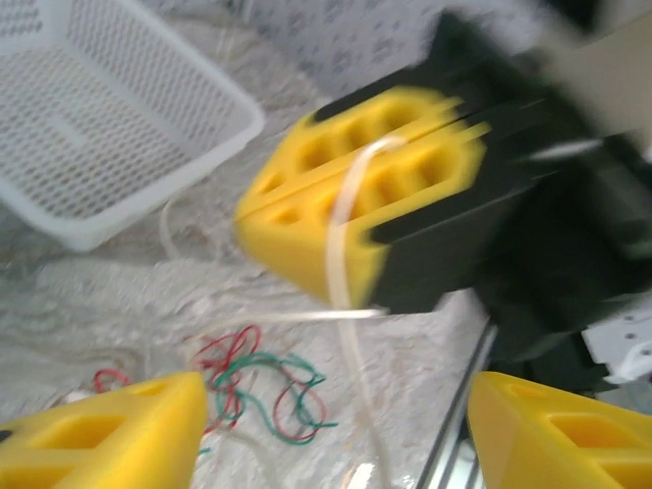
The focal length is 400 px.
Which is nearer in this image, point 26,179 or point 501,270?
point 501,270

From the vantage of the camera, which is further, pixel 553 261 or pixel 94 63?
pixel 94 63

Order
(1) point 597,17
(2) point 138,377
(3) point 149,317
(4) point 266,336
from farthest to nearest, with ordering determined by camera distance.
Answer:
(4) point 266,336 > (3) point 149,317 > (2) point 138,377 > (1) point 597,17

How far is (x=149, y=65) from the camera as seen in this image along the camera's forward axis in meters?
0.48

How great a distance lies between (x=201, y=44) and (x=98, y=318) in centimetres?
48.4

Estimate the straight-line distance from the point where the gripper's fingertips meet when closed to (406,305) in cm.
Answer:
4.0

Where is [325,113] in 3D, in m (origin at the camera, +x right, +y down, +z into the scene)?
(-0.002, -0.038, 0.114)

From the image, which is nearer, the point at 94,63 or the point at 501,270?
the point at 501,270

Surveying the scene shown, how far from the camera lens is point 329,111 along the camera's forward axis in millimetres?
114

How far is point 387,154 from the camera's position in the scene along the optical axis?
0.332ft

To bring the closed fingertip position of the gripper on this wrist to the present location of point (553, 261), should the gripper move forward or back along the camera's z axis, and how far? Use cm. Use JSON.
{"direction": "forward", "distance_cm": 1.7}

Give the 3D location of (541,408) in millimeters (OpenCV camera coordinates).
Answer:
(38, 30, 72)

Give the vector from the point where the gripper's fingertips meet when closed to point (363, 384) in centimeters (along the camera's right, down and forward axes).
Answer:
(3.4, 11.9, 34.9)

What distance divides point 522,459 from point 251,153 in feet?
1.78

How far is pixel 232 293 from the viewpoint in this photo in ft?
1.43

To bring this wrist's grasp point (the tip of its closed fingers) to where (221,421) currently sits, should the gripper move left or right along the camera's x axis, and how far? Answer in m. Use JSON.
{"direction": "left", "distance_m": 0.101}

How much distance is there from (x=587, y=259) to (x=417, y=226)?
51 millimetres

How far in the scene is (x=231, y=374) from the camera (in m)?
0.39

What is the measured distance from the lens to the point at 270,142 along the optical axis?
0.59m

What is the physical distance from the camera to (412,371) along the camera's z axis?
47.9 cm

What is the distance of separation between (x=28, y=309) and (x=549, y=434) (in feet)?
1.35

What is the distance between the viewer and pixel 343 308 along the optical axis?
0.11m

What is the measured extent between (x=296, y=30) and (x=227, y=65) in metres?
0.20

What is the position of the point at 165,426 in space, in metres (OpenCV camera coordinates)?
(-0.029, 0.031, 0.068)

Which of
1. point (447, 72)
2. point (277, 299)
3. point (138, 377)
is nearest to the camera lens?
point (447, 72)

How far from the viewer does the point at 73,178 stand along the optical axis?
0.42 m

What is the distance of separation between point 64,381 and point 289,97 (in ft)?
1.71
